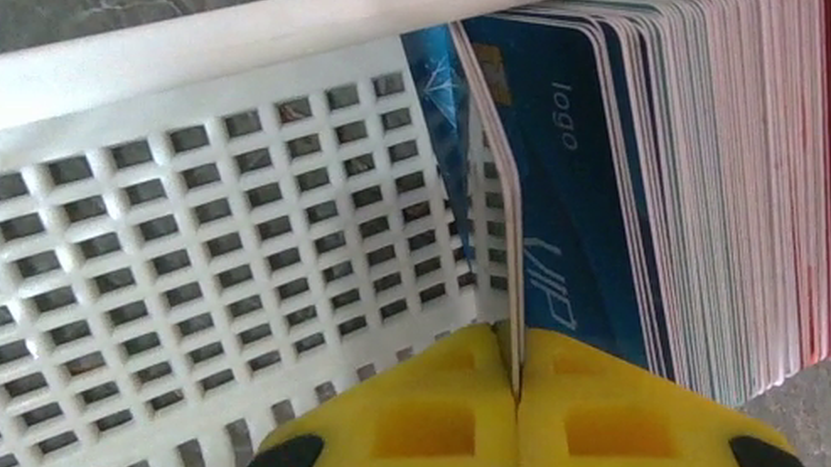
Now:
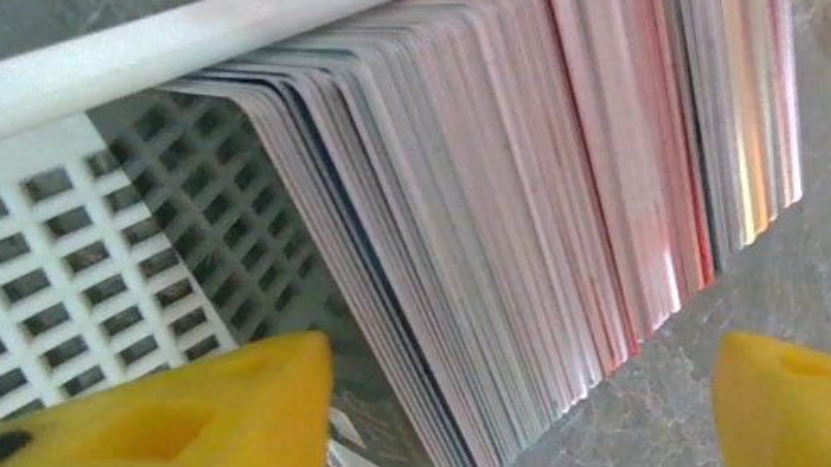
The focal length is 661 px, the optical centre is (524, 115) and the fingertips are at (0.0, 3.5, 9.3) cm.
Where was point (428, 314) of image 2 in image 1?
[669, 261]
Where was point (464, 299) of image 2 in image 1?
[699, 257]
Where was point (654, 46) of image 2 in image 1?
out of view
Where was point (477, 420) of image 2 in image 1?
[686, 377]
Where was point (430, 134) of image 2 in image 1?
[705, 94]
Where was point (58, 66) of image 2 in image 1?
out of view
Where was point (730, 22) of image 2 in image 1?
out of view
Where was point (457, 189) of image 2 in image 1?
[715, 151]
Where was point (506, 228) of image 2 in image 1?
[747, 199]
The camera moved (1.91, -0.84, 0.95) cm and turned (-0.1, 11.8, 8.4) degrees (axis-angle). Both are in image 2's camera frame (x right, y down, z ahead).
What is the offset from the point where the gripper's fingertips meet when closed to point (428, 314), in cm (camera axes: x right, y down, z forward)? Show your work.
Same point in image 1: (669, 261)
Lens distortion: small
Without the rotation = (669, 261) rotated by (0.1, -11.8, -8.4) degrees = (550, 244)
Shift in x = 550 - 428 = 122 px
Pixels from centre = 550 - 524 = 26 px
Depth = (focal length * move right - pixels from centre * move ahead) / shift = (661 * 1.91 - 26 * 0.95) / 122 = (1262.51 - 24.7) / 122 = 1237.81 / 122 = 10.1 cm
Right of the camera = (x - centre x) * depth / focal length = (428 - 524) * 10.1 / 661 = -1.5 cm
Down from the camera = (y - centre y) * depth / focal length = (314 - 115) * 10.1 / 661 = 3.0 cm
From the fingertips = (right, down, depth) - fingertips = (-1.5, 3.0, 10.1) - (0.0, 3.5, 9.3) = (-1.5, -0.5, 0.8) cm
Between the fingers? maybe
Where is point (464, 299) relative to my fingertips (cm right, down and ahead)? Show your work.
Same point in image 1: (699, 257)
Lens distortion: small
Without the rotation = (699, 257) rotated by (0.1, -11.8, -8.4) degrees = (577, 234)
Shift in x = 577 - 464 = 113 px
Pixels from centre = 577 - 524 = 53 px
Depth = (focal length * move right - pixels from centre * move ahead) / shift = (661 * 1.91 - 53 * 0.95) / 113 = (1262.51 - 50.35) / 113 = 1212.16 / 113 = 10.7 cm
Right of the camera = (x - centre x) * depth / focal length = (464 - 524) * 10.7 / 661 = -1.0 cm
Down from the camera = (y - centre y) * depth / focal length = (299 - 115) * 10.7 / 661 = 3.0 cm
From the fingertips = (right, down, depth) - fingertips = (-1.0, 3.0, 10.7) - (0.0, 3.5, 9.3) = (-1.0, -0.5, 1.4) cm
Between the fingers? maybe
